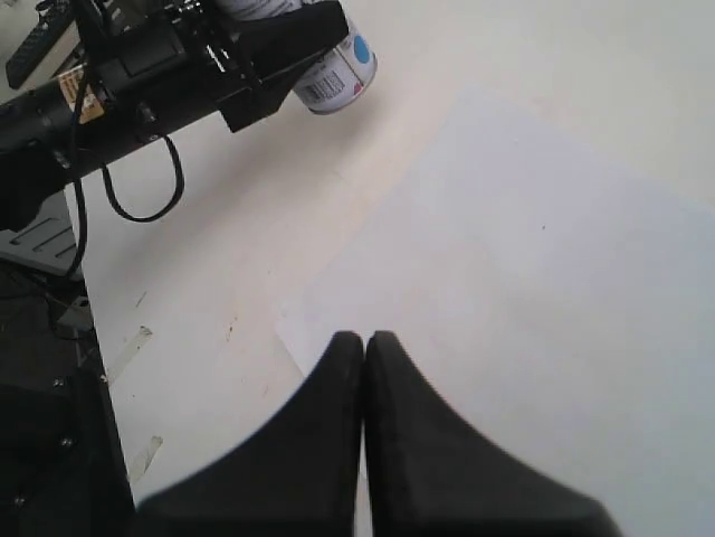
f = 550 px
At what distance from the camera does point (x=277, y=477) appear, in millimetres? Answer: Approximately 62 mm.
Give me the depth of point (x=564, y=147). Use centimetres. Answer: Approximately 34.4 cm.
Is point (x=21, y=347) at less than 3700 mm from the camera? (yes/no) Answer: Yes.
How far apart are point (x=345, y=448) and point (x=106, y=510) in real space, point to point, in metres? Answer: Approximately 0.463 m.
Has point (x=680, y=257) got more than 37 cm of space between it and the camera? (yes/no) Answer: No.
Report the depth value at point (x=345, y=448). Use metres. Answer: Approximately 0.071 m.
